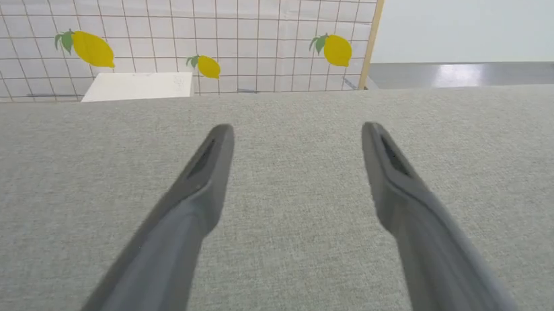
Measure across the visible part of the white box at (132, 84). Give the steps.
Real span ~ 22.5 cm
Edge pixels: (89, 87), (191, 82)
Span in pixels = sqrt((191 - 89)**2 + (87 - 82)**2) = 102 px
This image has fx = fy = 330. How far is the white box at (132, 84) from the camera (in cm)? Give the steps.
Depth = focal length * real span / span in pixels = 330 * 22.5 / 102 = 72.8 cm
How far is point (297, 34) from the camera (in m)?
0.815
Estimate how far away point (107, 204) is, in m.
0.197
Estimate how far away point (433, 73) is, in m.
1.207
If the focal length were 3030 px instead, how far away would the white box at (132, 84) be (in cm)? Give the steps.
Depth = focal length * real span / span in pixels = 3030 * 22.5 / 102 = 668.4 cm
